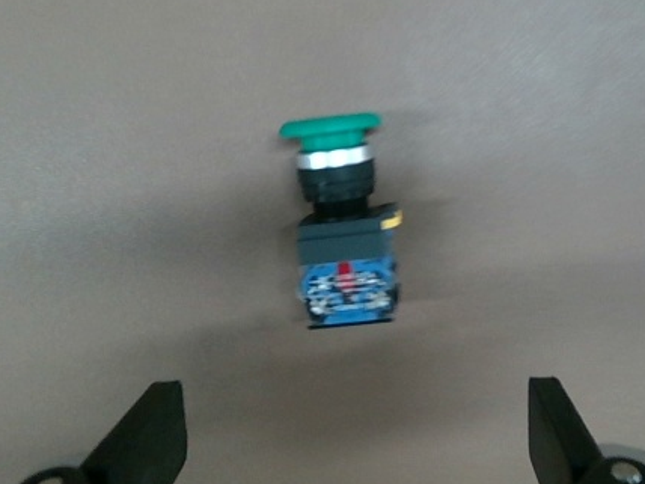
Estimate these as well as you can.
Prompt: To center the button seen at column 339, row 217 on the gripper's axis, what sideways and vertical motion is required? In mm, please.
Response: Left 9 mm, up 38 mm

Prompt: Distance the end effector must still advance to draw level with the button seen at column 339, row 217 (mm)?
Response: 58 mm

